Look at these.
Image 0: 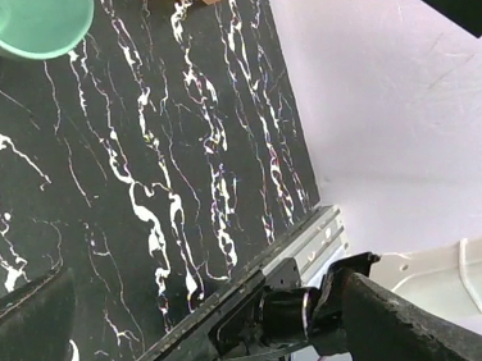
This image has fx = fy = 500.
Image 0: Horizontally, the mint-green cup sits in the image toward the left.
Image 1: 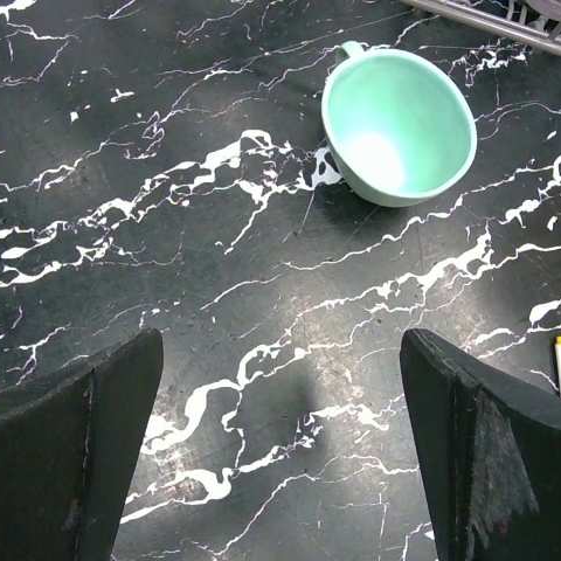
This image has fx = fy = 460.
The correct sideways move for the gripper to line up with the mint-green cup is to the right.
